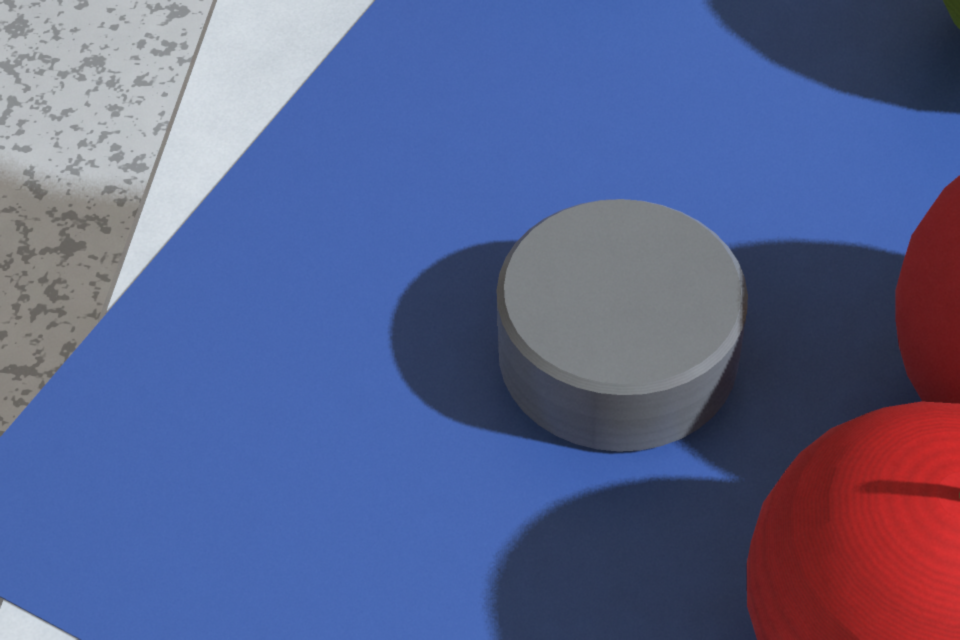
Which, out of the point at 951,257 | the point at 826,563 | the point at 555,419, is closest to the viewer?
the point at 826,563

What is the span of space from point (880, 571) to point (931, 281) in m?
0.065

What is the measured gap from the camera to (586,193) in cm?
37.5

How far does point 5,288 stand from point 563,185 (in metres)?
0.858

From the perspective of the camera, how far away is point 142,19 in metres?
1.325

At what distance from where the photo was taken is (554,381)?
31.9 cm

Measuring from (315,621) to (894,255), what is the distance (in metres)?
0.148

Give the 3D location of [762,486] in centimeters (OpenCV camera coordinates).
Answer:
(5.5, 3.2, 32.7)

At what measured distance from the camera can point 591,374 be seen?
1.039 feet

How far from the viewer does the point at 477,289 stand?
0.359 m

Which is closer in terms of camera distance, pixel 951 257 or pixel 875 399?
pixel 951 257

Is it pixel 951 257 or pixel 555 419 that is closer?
pixel 951 257

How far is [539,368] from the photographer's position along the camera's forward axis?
320 millimetres

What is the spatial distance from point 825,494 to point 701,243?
0.082m

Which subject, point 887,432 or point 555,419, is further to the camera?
point 555,419

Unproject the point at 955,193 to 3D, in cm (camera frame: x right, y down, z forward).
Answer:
(8.6, -2.3, 30.2)

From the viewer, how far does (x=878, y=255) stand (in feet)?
1.185

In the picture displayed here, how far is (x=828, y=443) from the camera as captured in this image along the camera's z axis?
27.6cm

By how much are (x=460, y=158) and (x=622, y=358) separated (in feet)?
0.274

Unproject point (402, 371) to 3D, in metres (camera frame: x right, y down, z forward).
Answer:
(-0.016, 0.011, 0.346)

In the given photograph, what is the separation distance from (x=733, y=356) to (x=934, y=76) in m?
0.110

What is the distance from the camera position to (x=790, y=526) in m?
0.269

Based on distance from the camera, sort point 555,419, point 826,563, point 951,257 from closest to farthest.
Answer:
point 826,563 → point 951,257 → point 555,419
